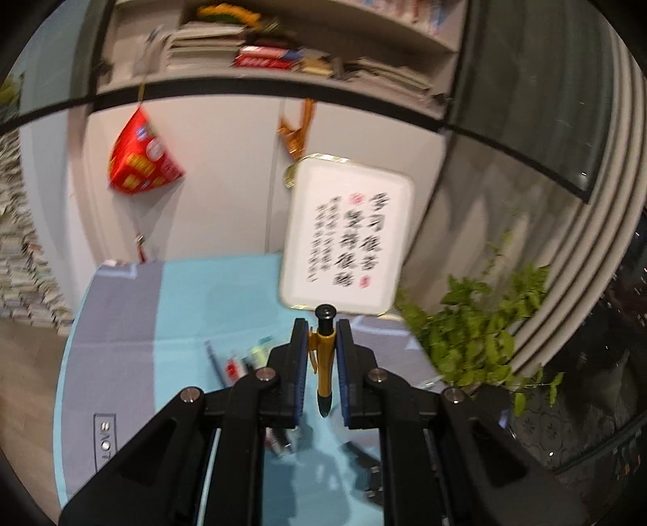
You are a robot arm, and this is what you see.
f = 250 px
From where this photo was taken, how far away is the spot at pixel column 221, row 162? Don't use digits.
fifty-three centimetres
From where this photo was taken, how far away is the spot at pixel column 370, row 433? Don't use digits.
twenty-five centimetres
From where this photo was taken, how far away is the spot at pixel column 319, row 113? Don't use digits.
fifty-three centimetres
